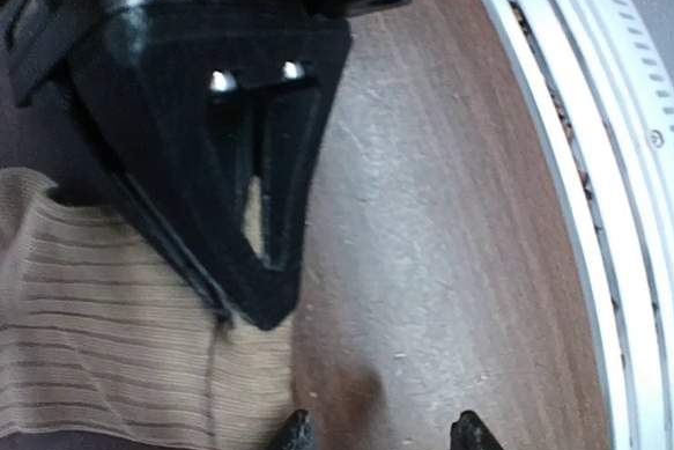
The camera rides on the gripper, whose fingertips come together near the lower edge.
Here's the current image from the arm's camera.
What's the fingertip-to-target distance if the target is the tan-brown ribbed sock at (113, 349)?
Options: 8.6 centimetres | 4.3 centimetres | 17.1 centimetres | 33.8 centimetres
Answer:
8.6 centimetres
